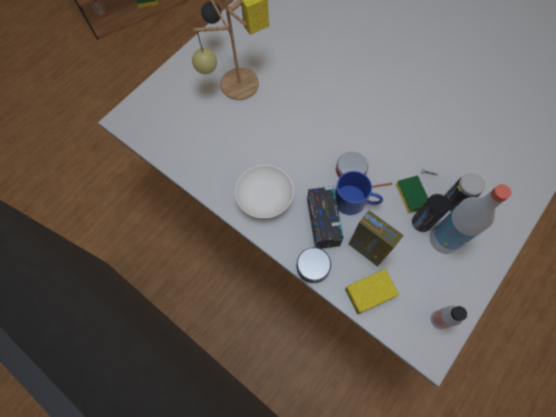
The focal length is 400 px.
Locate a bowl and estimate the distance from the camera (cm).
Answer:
[264,191], 108.3 cm

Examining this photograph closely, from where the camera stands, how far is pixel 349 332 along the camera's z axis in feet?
5.244

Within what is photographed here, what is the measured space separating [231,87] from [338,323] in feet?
3.278

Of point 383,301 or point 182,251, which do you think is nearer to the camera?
point 383,301

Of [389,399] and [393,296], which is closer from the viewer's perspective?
[393,296]

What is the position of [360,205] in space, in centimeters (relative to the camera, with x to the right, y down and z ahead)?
(20.8, -0.8, 100.3)

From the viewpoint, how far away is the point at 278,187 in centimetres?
108.6

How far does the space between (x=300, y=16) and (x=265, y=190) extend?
0.639 metres

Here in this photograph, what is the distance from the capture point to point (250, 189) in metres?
1.085

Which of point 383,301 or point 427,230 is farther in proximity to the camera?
point 427,230

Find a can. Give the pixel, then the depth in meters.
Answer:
(431,212), 0.922 meters

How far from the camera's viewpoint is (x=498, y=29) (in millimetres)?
1283

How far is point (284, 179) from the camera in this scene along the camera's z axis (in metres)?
1.075

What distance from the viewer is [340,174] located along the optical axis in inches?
42.24

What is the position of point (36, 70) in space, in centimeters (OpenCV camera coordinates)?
(-127.9, -73.0, 212.4)

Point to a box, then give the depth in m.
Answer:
(374, 238), 0.880 m

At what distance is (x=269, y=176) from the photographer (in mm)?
1091

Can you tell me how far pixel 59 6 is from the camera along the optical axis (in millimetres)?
2294

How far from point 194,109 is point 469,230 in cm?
81.4

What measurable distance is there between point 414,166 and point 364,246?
0.307m
